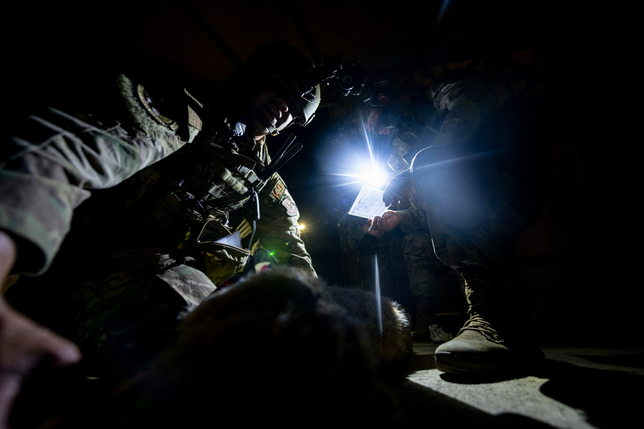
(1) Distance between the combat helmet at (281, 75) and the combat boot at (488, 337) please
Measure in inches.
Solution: 39.3 inches
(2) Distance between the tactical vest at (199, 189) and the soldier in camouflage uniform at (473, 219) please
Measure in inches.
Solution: 33.1 inches
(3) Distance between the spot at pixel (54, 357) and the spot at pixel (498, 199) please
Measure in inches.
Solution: 42.6 inches
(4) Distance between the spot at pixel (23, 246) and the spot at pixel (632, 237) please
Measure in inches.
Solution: 77.0 inches
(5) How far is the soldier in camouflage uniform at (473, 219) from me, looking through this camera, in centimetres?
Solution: 88.5 centimetres
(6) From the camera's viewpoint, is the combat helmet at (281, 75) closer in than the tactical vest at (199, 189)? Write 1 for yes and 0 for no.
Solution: 0
